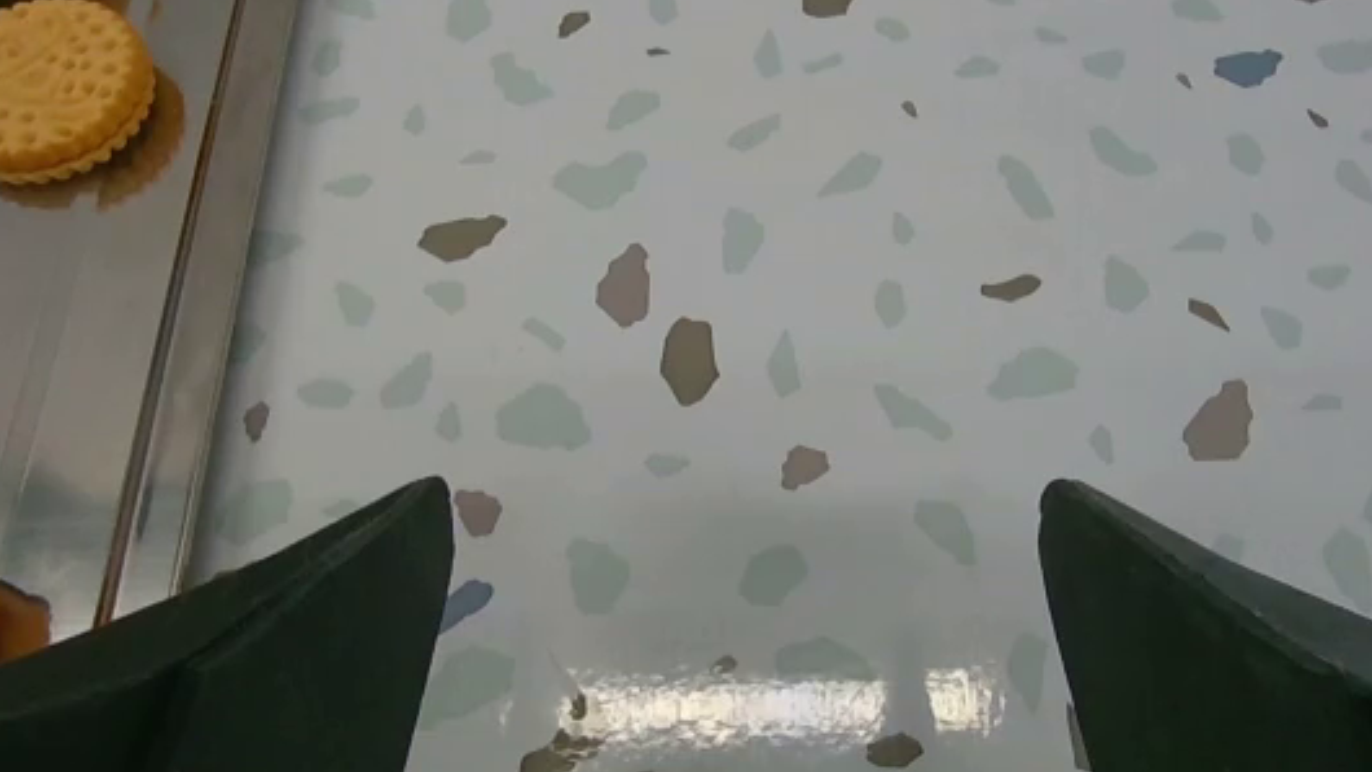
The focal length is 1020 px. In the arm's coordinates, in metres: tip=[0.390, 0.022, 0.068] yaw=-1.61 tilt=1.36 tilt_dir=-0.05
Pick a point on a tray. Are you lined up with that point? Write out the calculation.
Tray: at (68, 314)
Spot straight below the gripper: (739, 608)
Gap right in the picture ≈ -0.147 m
Gap up in the picture ≈ 0.061 m
Picture right, in the arm's axes = (cos(yaw), sin(yaw)) = (cos(-1.61), sin(-1.61)) = (-0.039, -0.999)
Picture up, in the arm's axes = (-sin(yaw), cos(yaw)) = (0.999, -0.039)
Move = gap right × picture right + gap up × picture up = -0.147 × (-0.039, -0.999) + 0.061 × (0.999, -0.039) = (0.067, 0.144) m
Goal = tip + move = (0.390, 0.022) + (0.067, 0.144) = (0.457, 0.166) m
Distance to move = √(0.067² + 0.144²) = 0.159 m
Lined up (within 0.02 m)? 0.159 ≥ 0.02, so no
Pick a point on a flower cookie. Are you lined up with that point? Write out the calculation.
Flower cookie: at (34, 97)
Spot straight below the gripper: (739, 608)
Gap right in the picture ≈ -0.159 m
Gap up in the picture ≈ 0.109 m
Picture right, in the arm's axes = (cos(yaw), sin(yaw)) = (cos(-1.61), sin(-1.61)) = (-0.039, -0.999)
Picture up, in the arm's axes = (-sin(yaw), cos(yaw)) = (0.999, -0.039)
Move = gap right × picture right + gap up × picture up = -0.159 × (-0.039, -0.999) + 0.109 × (0.999, -0.039) = (0.115, 0.155) m
Goal = tip + move = (0.390, 0.022) + (0.115, 0.155) = (0.505, 0.177) m
Distance to move = √(0.115² + 0.155²) = 0.193 m
Lined up (within 0.02 m)? 0.193 ≥ 0.02, so no
